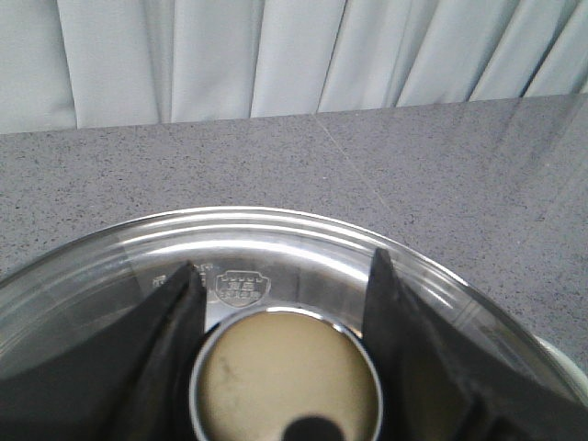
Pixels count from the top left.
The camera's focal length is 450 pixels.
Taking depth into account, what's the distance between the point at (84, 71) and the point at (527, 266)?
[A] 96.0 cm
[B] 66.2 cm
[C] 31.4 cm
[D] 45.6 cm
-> [D]
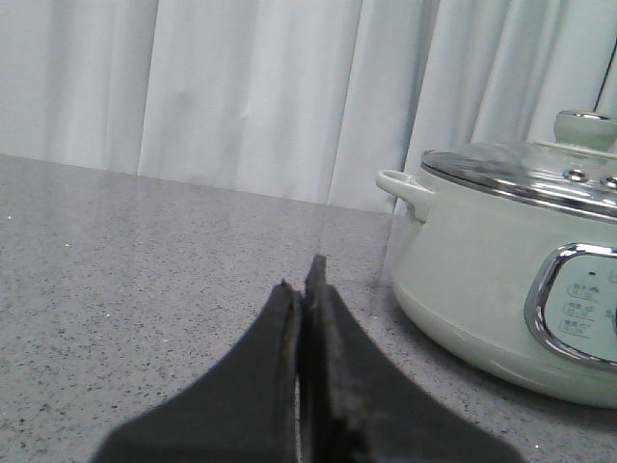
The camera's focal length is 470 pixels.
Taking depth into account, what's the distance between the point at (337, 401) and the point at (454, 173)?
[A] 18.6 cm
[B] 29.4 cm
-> [B]
